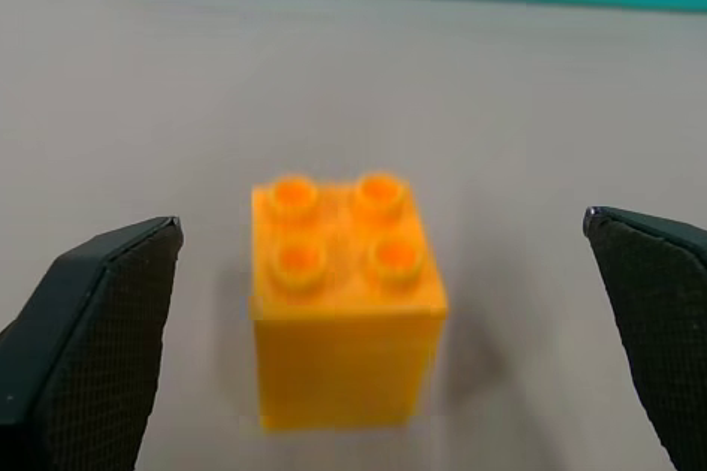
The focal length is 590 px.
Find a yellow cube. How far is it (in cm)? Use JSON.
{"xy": [350, 304], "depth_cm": 9.1}
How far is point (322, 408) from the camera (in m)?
0.11
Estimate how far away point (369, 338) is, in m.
0.10
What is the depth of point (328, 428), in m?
0.11
